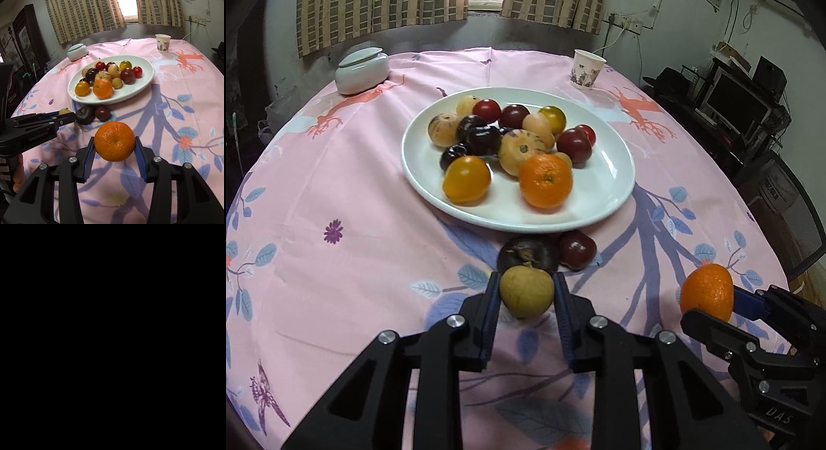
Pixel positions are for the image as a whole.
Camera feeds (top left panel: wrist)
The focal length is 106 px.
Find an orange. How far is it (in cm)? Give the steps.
Pixel: (114, 141)
Opposite edges: (94, 141), (135, 141)
Size in pixels = 135 - 94 = 41 px
True size ≈ 4.2 cm
Distance from the camera = focal length * true size / size in pixels = 106 * 4.2 / 41 = 10.9 cm
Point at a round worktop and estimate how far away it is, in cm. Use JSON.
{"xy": [194, 82], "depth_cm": 22.4}
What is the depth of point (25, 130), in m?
0.084
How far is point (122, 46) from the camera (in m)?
0.537
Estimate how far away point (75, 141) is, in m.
0.195
